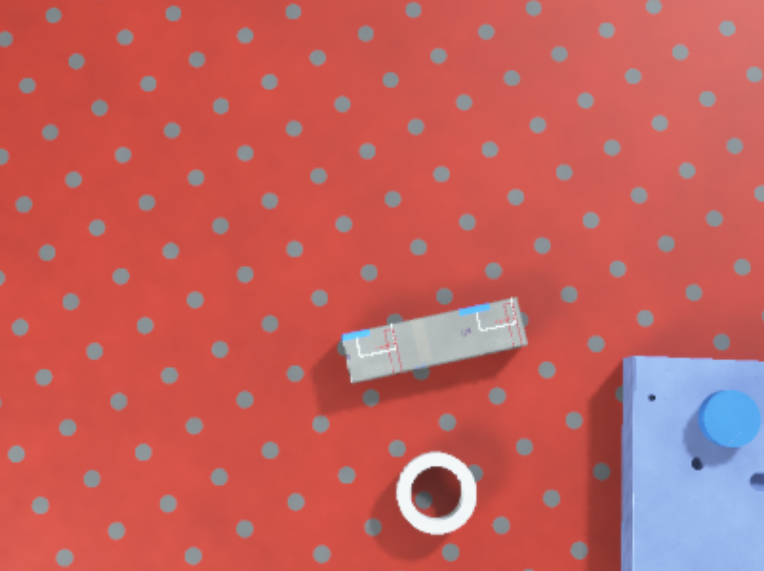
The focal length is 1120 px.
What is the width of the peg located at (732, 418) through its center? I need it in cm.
3

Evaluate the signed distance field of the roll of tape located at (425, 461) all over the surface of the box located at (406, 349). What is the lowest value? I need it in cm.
5

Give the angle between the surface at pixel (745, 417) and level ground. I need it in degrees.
0

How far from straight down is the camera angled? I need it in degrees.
6

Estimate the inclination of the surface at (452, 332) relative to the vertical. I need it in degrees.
90

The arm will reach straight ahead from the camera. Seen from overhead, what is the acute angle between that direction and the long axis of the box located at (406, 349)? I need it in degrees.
73

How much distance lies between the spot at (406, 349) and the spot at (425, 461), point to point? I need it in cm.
7

